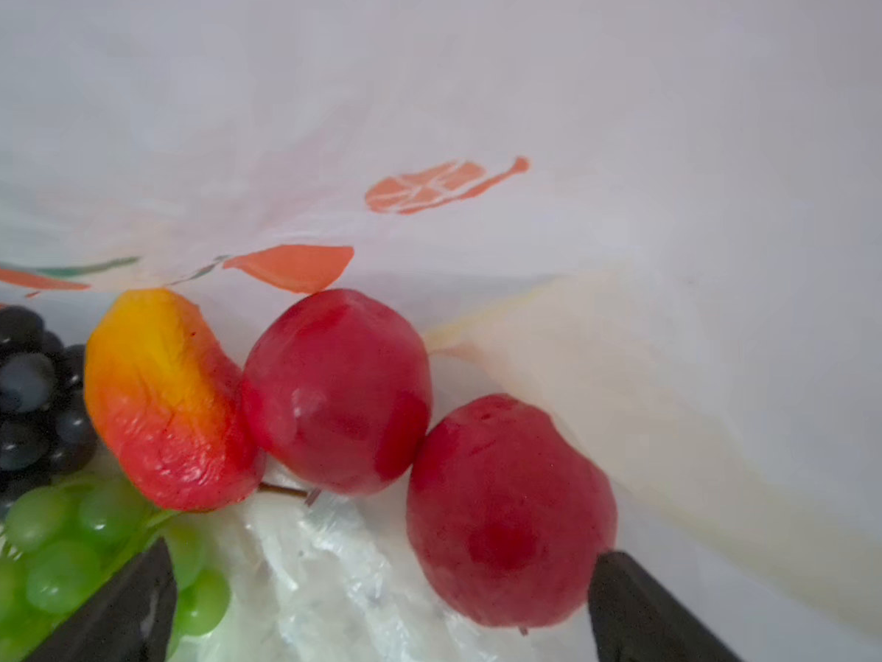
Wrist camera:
Tell me how long the red-yellow mango is, end to end. I need it in centimeters.
Answer: 7.5
camera to the red-yellow mango distance pls
I need it in centimeters.
Answer: 15.5
